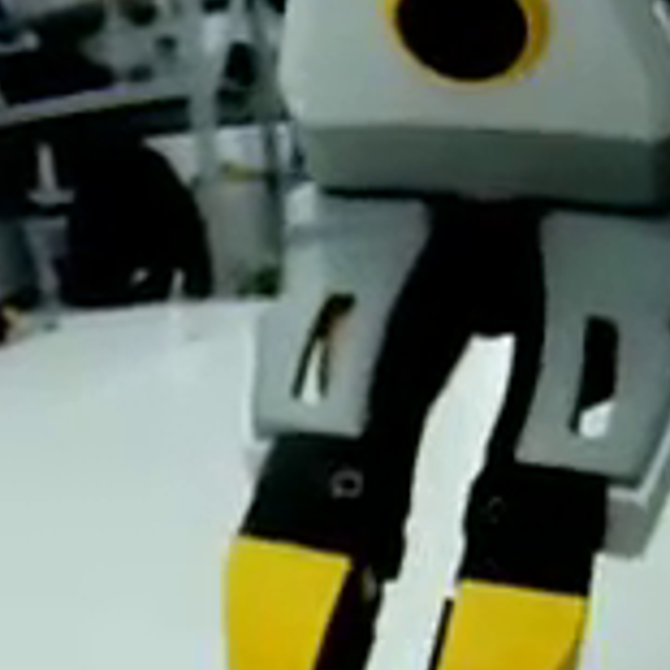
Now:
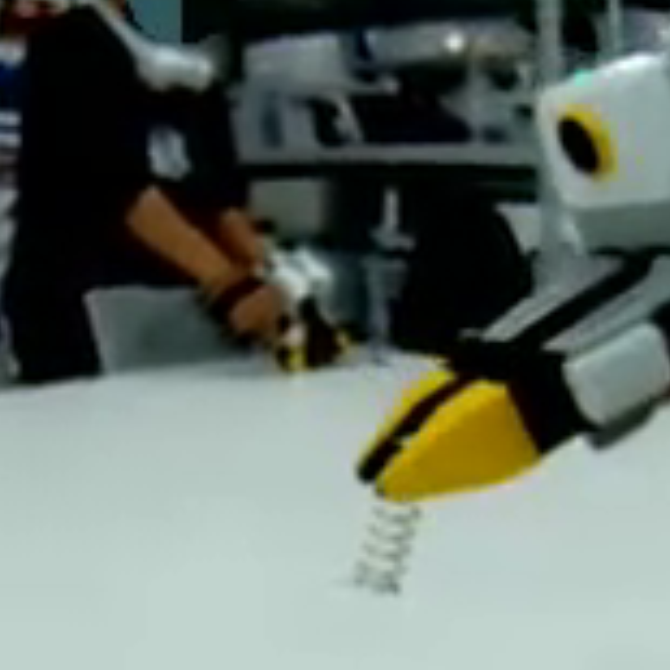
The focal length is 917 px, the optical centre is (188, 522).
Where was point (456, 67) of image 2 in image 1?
[93, 11]
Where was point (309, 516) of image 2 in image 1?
out of view
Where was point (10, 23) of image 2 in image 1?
out of view
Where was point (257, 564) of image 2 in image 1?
out of view
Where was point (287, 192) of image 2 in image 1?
out of view
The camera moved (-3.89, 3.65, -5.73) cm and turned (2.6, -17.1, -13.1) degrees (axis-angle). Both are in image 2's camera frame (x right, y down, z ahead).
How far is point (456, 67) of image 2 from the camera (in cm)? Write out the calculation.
In image 1: (93, 11)
Lens distortion: too large to triangulate
Depth ~ 343.2 cm
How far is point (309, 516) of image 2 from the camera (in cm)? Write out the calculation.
In image 1: out of view, so can't triangulate
Depth ~ 75.6 cm
